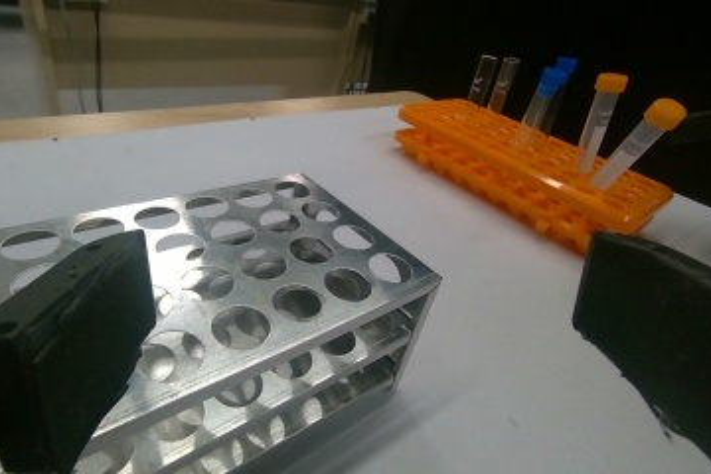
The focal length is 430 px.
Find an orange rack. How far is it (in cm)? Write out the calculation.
Pixel: (526, 178)
Endpoints: (413, 129), (640, 226)
Span in the image = sqrt((640 - 413)**2 + (226 - 129)**2) = 247 px
Actual span ~ 23.2 cm
Depth = focal length * actual span / span in the image = 430 * 23.2 / 247 = 40.4 cm
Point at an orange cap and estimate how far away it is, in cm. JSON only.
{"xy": [664, 113], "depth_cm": 30.8}
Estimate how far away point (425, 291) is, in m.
0.175
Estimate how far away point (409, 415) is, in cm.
20.7
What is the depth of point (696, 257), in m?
0.386
